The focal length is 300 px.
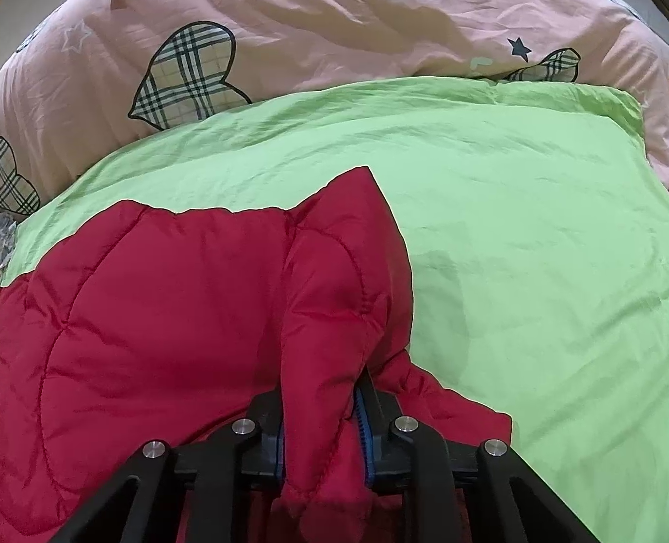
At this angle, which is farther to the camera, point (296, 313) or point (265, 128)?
point (265, 128)

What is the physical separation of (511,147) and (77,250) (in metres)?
0.388

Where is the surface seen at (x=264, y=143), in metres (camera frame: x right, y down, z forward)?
(-0.085, -0.161, 0.342)

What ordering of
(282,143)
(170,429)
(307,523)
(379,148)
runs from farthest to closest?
(282,143) > (379,148) > (170,429) > (307,523)

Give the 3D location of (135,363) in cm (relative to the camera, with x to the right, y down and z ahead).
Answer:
(-8.2, 3.7, 9.9)

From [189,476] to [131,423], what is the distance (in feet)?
0.183

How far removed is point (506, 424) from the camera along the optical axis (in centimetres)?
10.8

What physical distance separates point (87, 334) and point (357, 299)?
4.92 inches

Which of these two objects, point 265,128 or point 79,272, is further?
point 265,128

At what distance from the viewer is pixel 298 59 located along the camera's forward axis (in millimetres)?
324

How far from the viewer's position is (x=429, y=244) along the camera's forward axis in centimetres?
20.7

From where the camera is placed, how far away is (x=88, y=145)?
0.332 metres

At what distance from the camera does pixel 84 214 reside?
332 millimetres

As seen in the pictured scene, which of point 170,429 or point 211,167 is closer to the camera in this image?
point 170,429

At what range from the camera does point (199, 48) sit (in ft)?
0.923

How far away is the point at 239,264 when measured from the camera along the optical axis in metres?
0.128

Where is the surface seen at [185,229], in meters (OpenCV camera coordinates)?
(-0.075, -0.022, 0.137)

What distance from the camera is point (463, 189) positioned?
235 millimetres

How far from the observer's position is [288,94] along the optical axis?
355 mm

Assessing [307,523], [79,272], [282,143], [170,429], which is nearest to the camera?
[307,523]

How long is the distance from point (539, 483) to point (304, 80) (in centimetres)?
44.4

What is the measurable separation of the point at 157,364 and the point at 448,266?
0.588 ft

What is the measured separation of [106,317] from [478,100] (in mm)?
462
